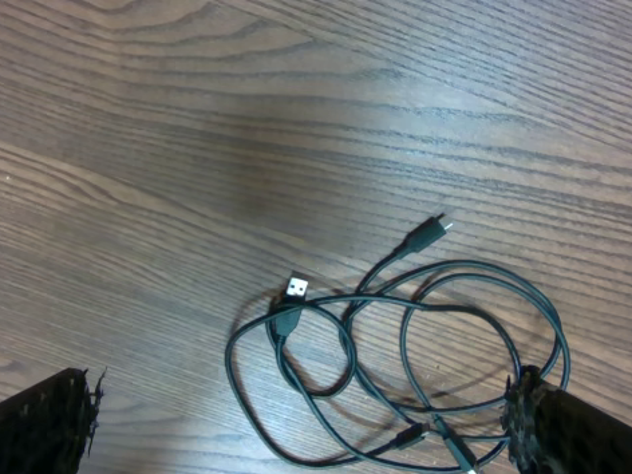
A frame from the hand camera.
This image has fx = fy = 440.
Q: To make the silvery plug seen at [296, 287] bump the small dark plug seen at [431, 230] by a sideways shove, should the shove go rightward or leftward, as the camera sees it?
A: rightward
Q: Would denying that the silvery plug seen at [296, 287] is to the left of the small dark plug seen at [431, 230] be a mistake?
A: yes
